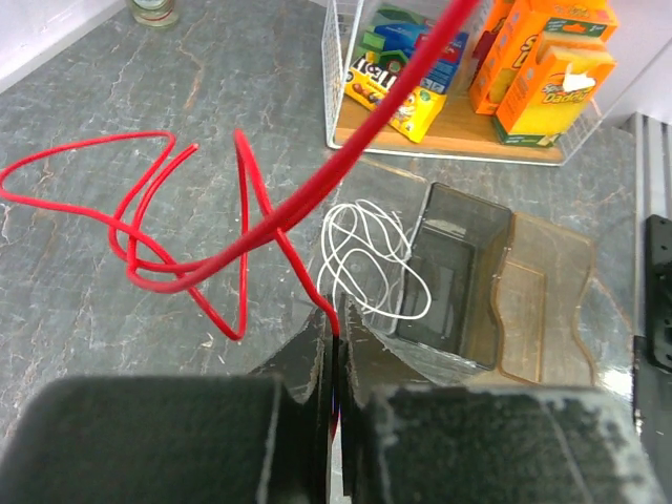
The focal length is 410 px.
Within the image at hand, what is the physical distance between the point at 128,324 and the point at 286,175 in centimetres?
21.0

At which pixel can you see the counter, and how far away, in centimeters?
[96, 74], 46.7 centimeters

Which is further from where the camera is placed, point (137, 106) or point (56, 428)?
point (137, 106)

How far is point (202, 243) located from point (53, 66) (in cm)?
29.2

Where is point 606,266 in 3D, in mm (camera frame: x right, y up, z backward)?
(294, -15, -455)

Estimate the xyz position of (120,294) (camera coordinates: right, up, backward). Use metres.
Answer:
(-0.188, -0.035, -0.347)

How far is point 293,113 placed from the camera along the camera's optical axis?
1.602ft

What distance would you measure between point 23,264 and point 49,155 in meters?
0.121

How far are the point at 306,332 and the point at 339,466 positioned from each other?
0.033 meters

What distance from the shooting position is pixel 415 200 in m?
0.451

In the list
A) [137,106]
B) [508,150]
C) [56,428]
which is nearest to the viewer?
[56,428]

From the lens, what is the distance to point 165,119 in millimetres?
451

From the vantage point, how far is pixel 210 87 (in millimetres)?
487

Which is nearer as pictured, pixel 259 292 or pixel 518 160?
pixel 259 292

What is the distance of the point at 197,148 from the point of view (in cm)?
43.6

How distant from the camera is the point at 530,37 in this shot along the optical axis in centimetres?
43.6

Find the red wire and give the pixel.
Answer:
(244,232)

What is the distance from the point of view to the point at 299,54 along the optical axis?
0.546 meters

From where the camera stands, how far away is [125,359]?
32.2cm
